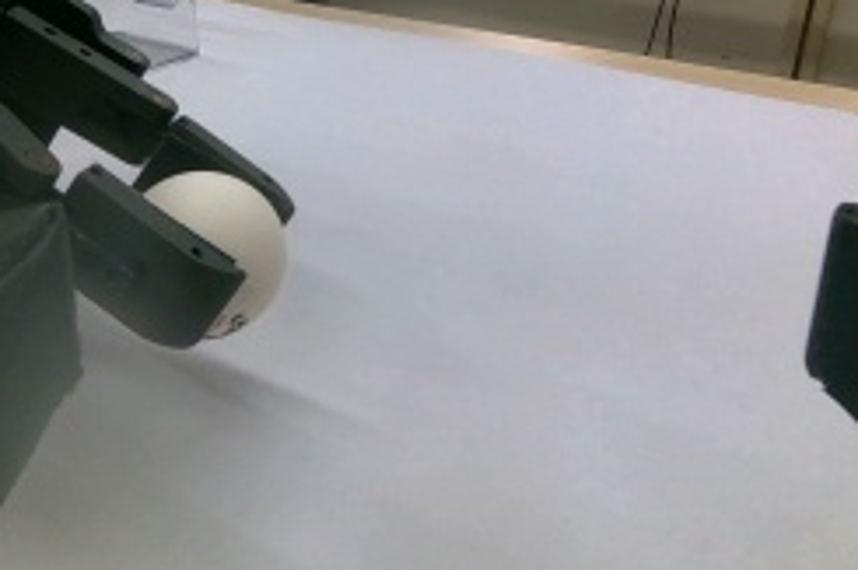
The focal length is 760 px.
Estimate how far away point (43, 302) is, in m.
0.082
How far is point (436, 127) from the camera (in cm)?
38.2
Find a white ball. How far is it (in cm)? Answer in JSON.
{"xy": [215, 204], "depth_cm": 17.6}
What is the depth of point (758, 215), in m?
0.295
